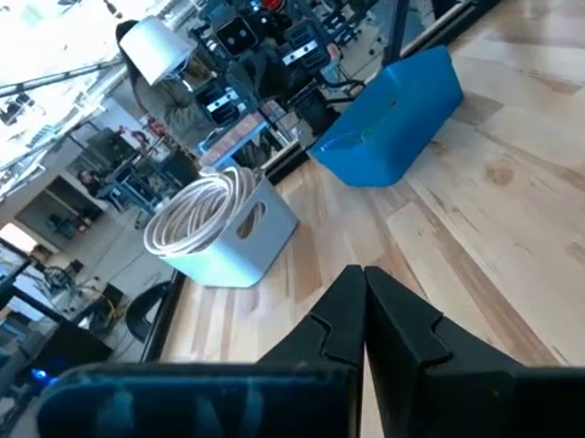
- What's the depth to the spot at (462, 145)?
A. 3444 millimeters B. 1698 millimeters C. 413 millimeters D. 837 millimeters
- C
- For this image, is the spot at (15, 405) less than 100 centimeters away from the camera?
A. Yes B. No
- B
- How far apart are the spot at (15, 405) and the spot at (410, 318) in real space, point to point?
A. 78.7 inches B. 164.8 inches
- B
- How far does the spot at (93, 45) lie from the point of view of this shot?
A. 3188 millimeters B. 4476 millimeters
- B
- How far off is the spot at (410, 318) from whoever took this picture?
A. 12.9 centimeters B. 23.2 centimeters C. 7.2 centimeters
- C
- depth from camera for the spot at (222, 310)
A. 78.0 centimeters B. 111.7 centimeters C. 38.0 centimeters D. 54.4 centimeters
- D
